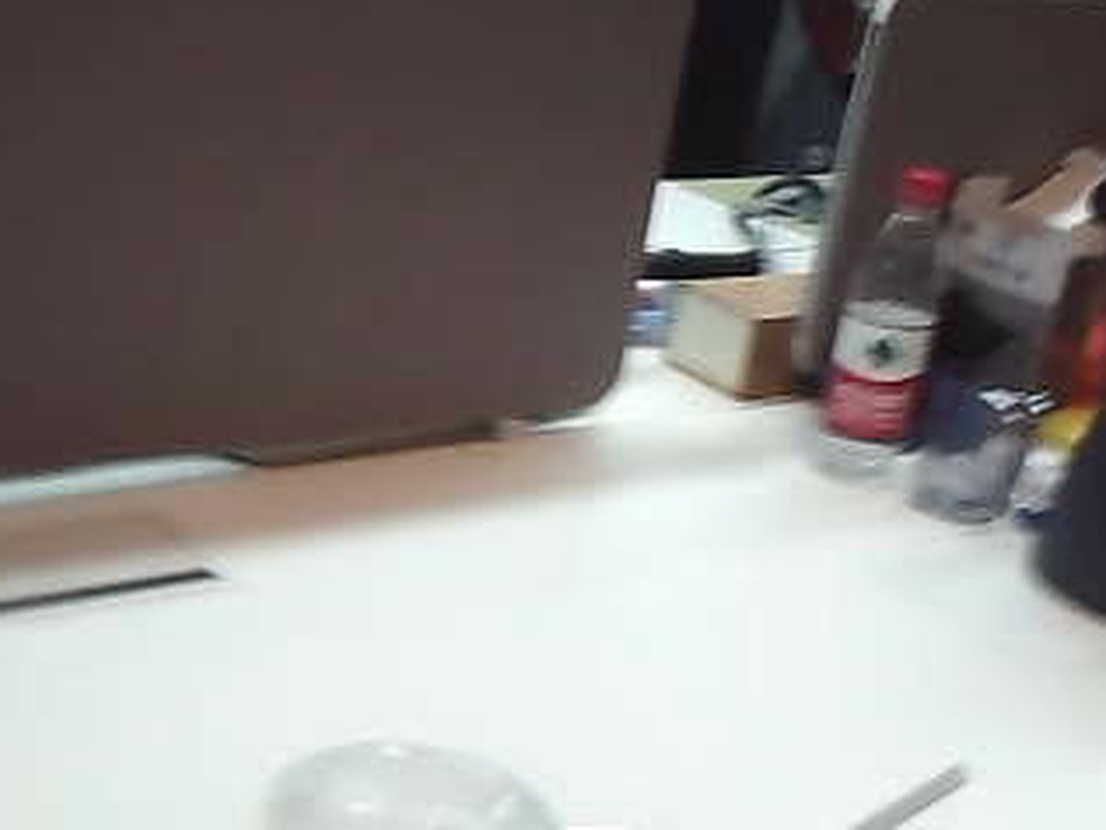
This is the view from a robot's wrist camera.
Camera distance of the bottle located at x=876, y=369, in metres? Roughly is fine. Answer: roughly 1.20 metres
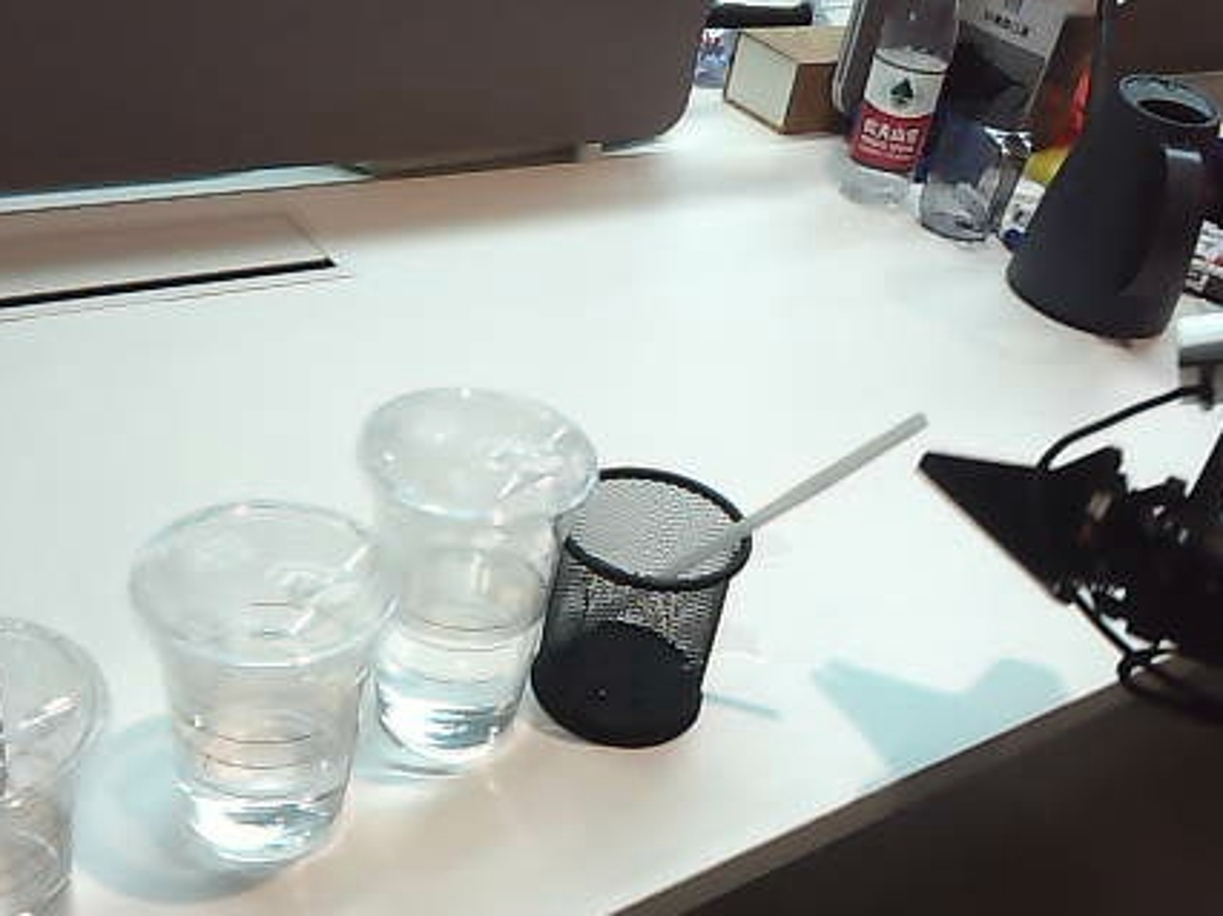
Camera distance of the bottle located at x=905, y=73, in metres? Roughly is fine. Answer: roughly 1.17 metres
